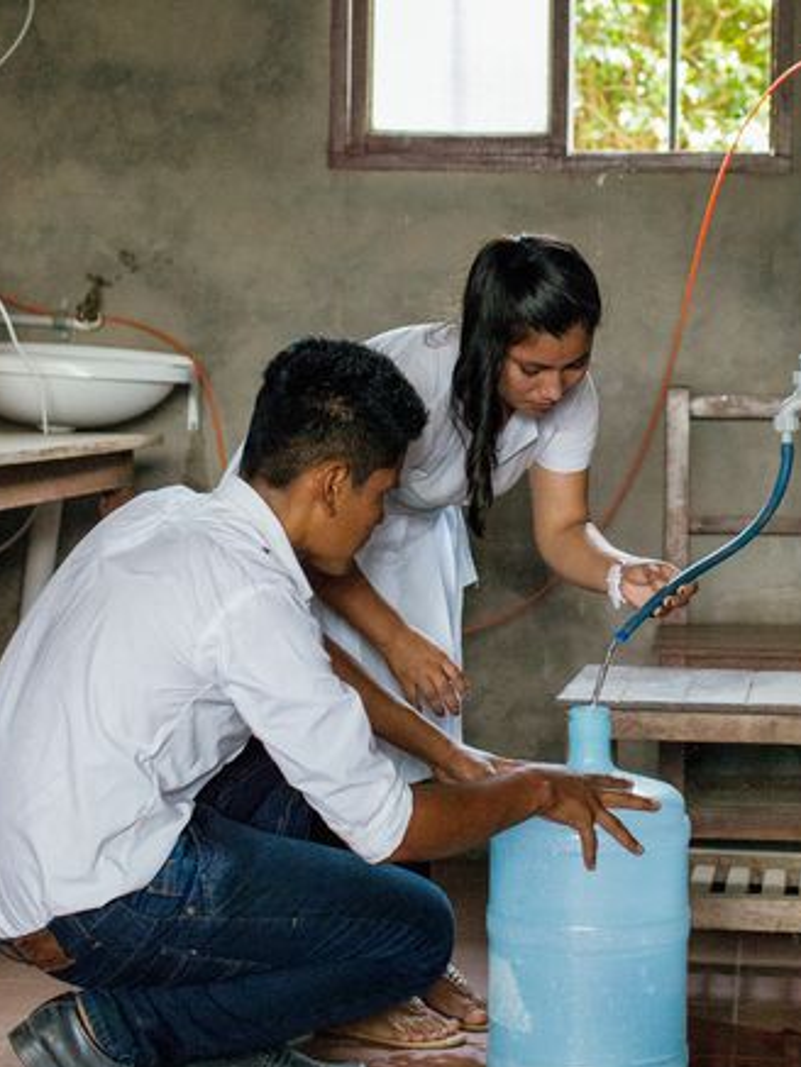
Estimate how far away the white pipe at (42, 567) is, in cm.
443.4
